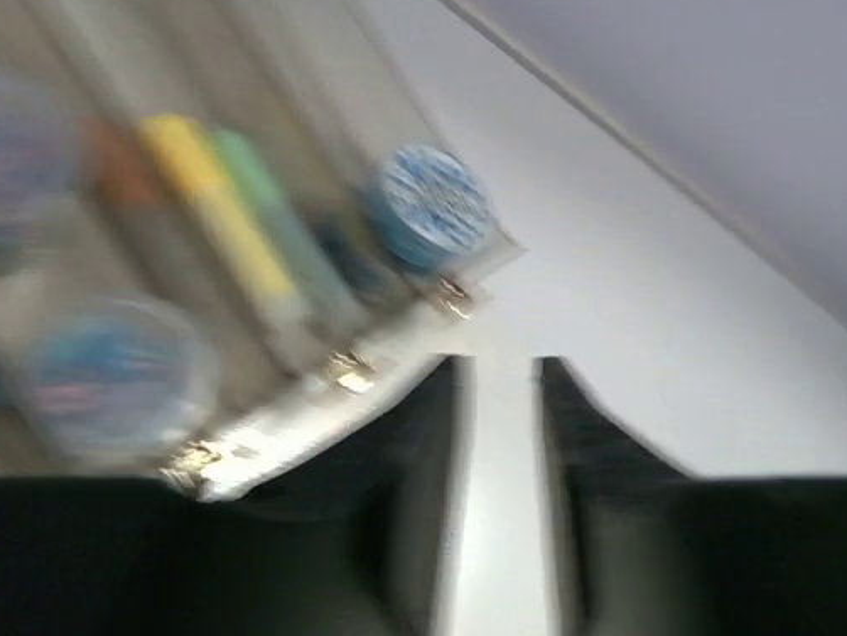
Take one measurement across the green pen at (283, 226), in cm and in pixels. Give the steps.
Physical size ≈ 11.9 cm
Endpoints: (218, 130), (355, 332)
Size in the image = √((355 − 218)² + (332 − 130)²) = 244 px
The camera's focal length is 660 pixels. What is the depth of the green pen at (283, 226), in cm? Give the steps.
Depth = focal length × physical size / size in the image = 660 × 11.9 / 244 = 32.2 cm
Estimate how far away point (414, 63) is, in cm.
47.0
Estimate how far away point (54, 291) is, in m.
0.247
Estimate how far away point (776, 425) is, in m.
0.609
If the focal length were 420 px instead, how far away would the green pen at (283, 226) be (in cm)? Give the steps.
Depth = focal length × physical size / size in the image = 420 × 11.9 / 244 = 20.5 cm
